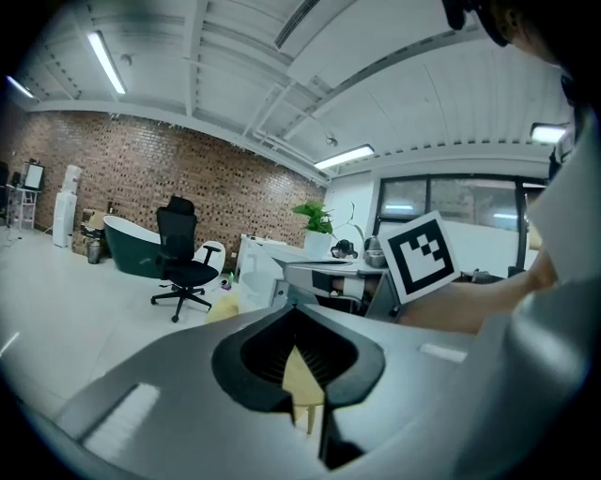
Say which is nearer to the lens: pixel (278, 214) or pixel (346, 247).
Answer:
Pixel (346, 247).
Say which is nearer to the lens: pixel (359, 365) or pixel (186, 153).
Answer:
Pixel (359, 365).
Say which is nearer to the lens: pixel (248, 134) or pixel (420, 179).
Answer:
Pixel (420, 179).
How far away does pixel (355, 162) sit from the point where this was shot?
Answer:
2.82 m.
